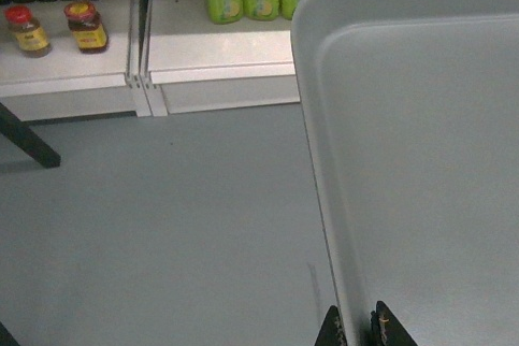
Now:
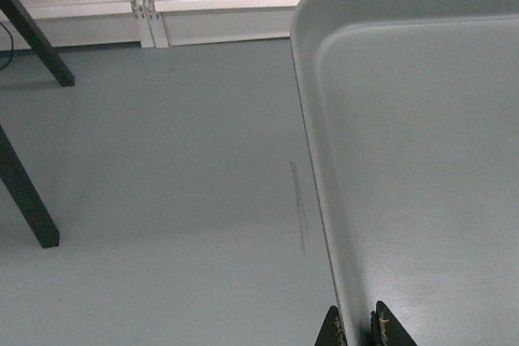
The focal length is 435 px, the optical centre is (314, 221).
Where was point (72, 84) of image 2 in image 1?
[57, 164]
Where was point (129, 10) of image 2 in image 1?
[122, 83]
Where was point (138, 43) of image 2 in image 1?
[133, 112]
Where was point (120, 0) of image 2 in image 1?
[112, 72]
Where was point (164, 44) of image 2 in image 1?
[163, 112]
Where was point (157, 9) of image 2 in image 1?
[154, 80]
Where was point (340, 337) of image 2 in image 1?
on the gripper
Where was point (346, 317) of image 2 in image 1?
on the gripper
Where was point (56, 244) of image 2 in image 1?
out of view
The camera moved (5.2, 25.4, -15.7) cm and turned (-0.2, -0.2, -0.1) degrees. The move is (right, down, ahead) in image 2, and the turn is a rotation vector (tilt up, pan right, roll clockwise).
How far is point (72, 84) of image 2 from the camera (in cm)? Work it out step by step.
Match in image 1: (57, 164)
Lens distortion: small
Without the rotation = (57, 164) rotated by (0.2, 0.2, 0.1) degrees = (59, 162)
Shift in y = 162 - 84 = 78 px
Pixels from centre = 162 - 221 = -59 px
Depth = (focal length * move down - pixels from centre * move ahead) / shift = (435 * 25.4 - (-59) * (-15.7)) / 78 = (11049 - 926.3) / 78 = 10122.7 / 78 = 129.8 cm
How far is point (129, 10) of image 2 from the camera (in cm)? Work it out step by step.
Match in image 1: (122, 83)
Lens distortion: small
Without the rotation = (122, 83) rotated by (0.2, 0.2, 0.1) degrees = (124, 81)
Shift in y = 81 - 10 = 71 px
Pixels from centre = 81 - 221 = -140 px
Depth = (focal length * move down - pixels from centre * move ahead) / shift = (435 * 25.4 - (-140) * (-15.7)) / 71 = (11049 - 2198) / 71 = 8851 / 71 = 124.7 cm
